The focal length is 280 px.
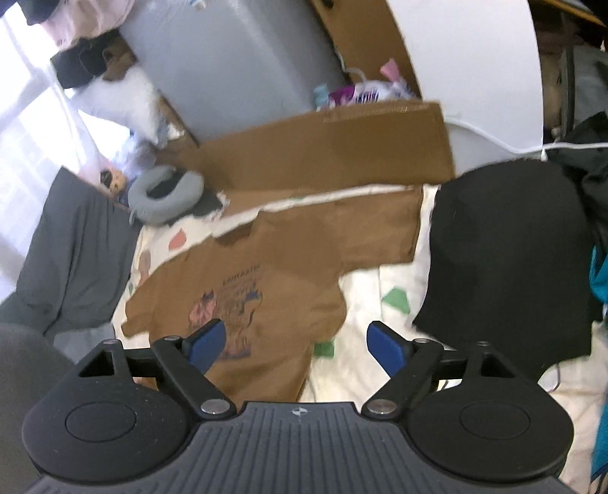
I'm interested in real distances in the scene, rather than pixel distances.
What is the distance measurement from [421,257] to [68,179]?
1.147 metres

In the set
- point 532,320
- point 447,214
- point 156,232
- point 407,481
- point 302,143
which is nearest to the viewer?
point 407,481

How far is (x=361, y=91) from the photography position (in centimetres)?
52.7

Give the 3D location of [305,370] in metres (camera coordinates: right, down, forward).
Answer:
(0.007, 0.166, 0.414)

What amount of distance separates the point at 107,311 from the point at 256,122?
815mm

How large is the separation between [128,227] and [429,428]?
3.505 ft

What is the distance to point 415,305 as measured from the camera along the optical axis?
0.415 m

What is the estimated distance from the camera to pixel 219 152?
0.847 meters

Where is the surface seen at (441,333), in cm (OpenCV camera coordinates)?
(18.8, 9.7, 34.1)

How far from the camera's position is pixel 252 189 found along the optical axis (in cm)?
93.3

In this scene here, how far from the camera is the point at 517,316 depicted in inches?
11.11

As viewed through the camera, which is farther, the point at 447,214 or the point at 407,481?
the point at 447,214

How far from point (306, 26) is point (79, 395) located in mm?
922

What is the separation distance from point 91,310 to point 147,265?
0.276 metres

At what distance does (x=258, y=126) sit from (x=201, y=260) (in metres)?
0.394

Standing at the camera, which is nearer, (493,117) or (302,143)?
(493,117)

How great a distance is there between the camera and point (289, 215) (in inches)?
27.33

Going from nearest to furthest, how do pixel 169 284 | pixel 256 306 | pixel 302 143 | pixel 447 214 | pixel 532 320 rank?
pixel 532 320
pixel 447 214
pixel 256 306
pixel 302 143
pixel 169 284

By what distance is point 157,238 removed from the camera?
888 mm

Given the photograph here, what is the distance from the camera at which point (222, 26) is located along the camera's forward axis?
498 millimetres

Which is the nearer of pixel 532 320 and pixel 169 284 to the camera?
pixel 532 320

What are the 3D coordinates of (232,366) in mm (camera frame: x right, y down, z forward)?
(-120, 186, 472)

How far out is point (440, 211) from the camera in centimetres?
39.0
